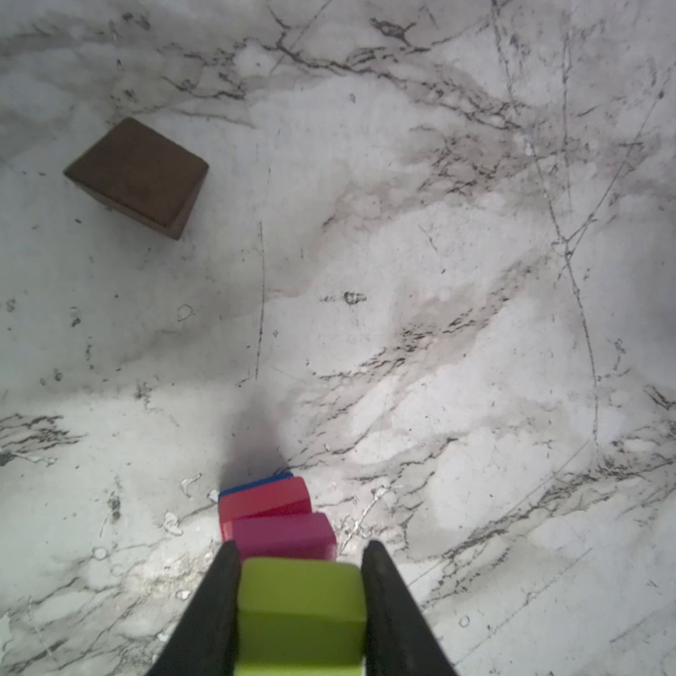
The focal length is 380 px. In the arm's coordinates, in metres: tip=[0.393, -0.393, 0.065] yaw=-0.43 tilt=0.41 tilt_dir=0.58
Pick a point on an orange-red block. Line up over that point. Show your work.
Orange-red block: pixel (281, 498)
Spot straight below the gripper: (296, 566)
Error right in the image ≈ 0.002 m
Error up in the image ≈ 0.001 m
Image right, in the arm's axes = (cos(yaw), sin(yaw)) = (cos(-0.43), sin(-0.43)) = (0.909, -0.417)
Image up, in the arm's axes = (-sin(yaw), cos(yaw)) = (0.417, 0.909)
Move = error right × image right + error up × image up = 0.002 × (0.909, -0.417) + 0.001 × (0.417, 0.909) = (0.002, 0.000) m
New position = tip + move = (0.393, -0.393) + (0.002, 0.000) = (0.395, -0.393) m
Distance to move = √(0.002² + 0.000²) = 0.002 m
Already lined up (within 0.02 m)? 0.002 < 0.02, so yes
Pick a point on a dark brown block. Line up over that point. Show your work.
Dark brown block: pixel (138, 172)
Spot straight below the gripper: (296, 566)
Error right in the image ≈ -0.039 m
Error up in the image ≈ 0.097 m
Image right, in the arm's axes = (cos(yaw), sin(yaw)) = (cos(-0.43), sin(-0.43)) = (0.909, -0.417)
Image up, in the arm's axes = (-sin(yaw), cos(yaw)) = (0.417, 0.909)
Move = error right × image right + error up × image up = -0.039 × (0.909, -0.417) + 0.097 × (0.417, 0.909) = (0.005, 0.104) m
New position = tip + move = (0.393, -0.393) + (0.005, 0.104) = (0.398, -0.289) m
Distance to move = √(0.005² + 0.104²) = 0.104 m
Already lined up (within 0.02 m)? 0.104 ≥ 0.02, so no
